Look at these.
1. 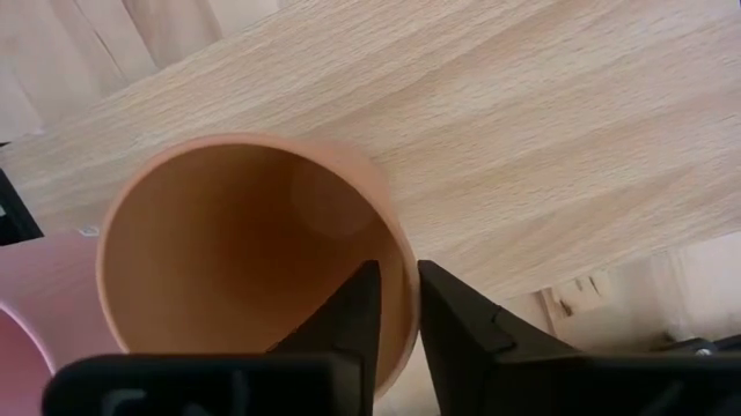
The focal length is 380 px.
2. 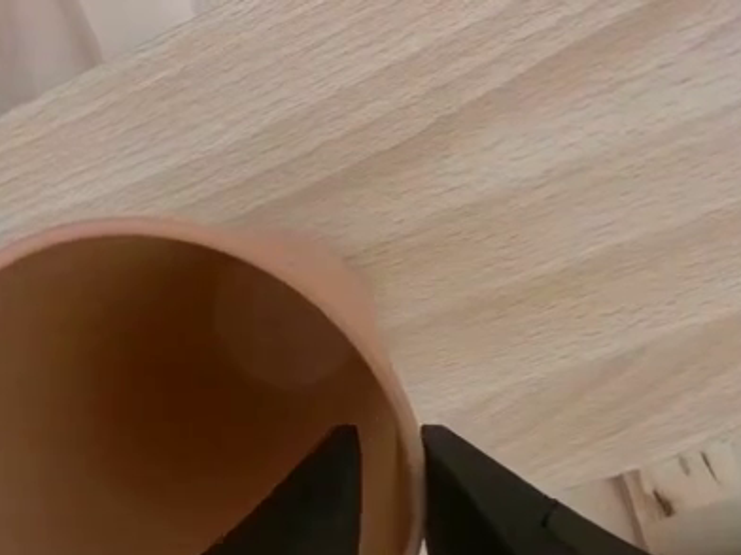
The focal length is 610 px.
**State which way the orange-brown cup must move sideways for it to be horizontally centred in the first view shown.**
right

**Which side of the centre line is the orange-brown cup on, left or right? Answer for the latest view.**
left

